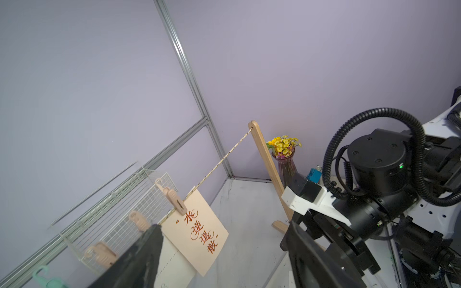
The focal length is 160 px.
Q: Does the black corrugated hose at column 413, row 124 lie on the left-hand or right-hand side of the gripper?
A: right
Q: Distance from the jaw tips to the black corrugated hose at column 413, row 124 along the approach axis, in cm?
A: 11.0 cm
